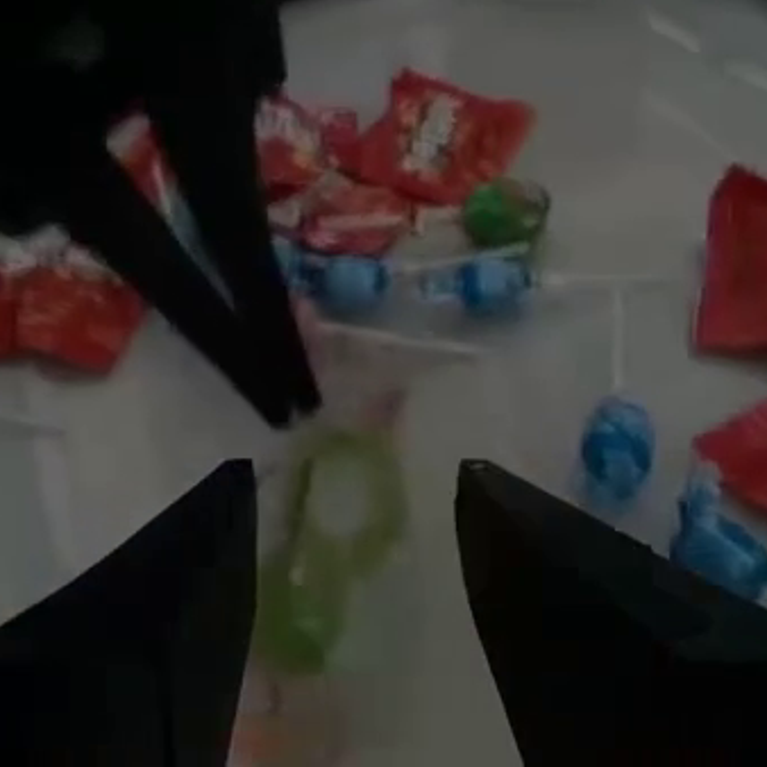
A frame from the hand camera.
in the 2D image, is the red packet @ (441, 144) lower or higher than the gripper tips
higher

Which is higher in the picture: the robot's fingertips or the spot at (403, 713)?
the robot's fingertips

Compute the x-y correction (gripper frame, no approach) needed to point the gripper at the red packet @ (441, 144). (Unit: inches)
2.1 inches to the right / 1.2 inches up

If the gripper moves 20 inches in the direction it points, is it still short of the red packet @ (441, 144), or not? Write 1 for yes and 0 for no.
0

